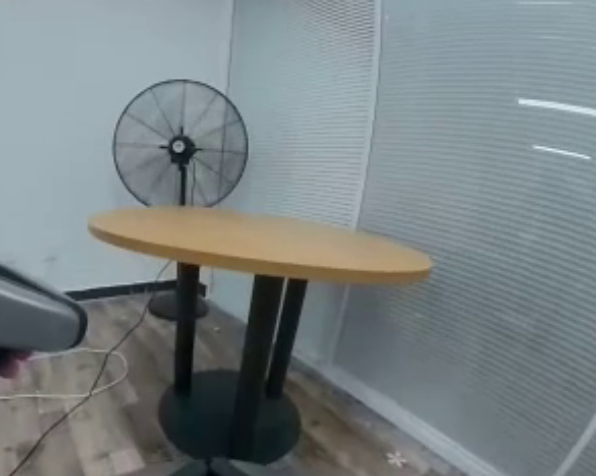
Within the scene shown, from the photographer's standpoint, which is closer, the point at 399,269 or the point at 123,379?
the point at 399,269

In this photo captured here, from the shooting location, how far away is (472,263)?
3.489ft

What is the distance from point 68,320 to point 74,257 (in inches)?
74.70

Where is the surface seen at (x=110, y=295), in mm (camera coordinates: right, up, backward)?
(-1213, -344, -1743)

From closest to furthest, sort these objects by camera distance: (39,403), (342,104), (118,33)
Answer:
(39,403) < (342,104) < (118,33)

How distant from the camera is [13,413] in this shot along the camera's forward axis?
0.651 m

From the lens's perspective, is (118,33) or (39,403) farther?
(118,33)

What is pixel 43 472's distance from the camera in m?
0.505

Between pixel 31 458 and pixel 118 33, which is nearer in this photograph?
pixel 31 458

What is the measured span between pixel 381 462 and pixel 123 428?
0.941 meters

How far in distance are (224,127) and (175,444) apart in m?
1.678

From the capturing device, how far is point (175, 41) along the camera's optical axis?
1.783m

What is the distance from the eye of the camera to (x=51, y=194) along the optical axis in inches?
56.09

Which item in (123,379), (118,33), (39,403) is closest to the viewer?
(39,403)

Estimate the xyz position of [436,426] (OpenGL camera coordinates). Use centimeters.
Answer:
(58.7, -69.7, -108.0)

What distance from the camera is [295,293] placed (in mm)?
1031

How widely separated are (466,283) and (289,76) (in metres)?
1.272

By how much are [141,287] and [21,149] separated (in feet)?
3.782

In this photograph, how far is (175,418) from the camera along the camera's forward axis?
904mm

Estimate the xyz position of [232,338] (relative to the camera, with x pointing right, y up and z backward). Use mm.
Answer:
(-342, -545, -1595)

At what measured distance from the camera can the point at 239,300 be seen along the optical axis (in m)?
1.891

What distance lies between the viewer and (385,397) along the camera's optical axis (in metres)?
1.241

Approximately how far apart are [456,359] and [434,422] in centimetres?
27.6
